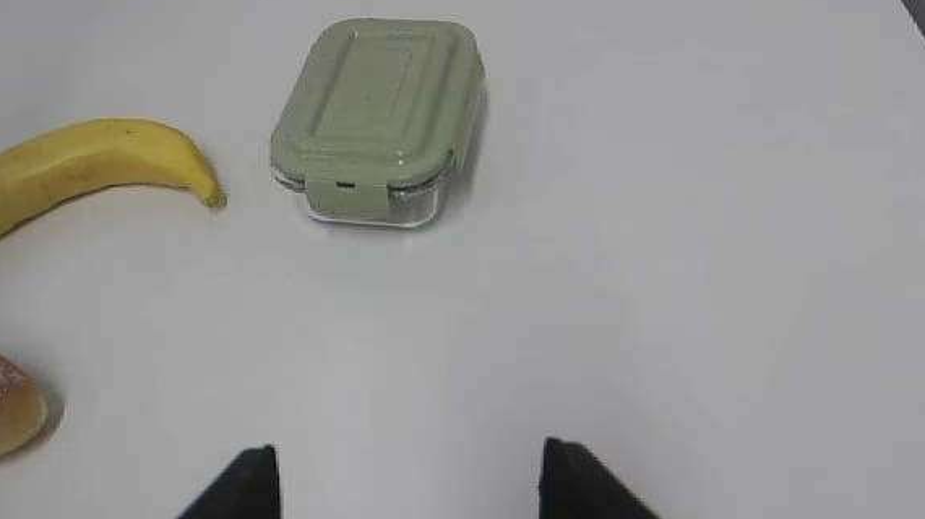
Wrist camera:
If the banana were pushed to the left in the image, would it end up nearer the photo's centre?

no

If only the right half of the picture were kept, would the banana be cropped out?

yes

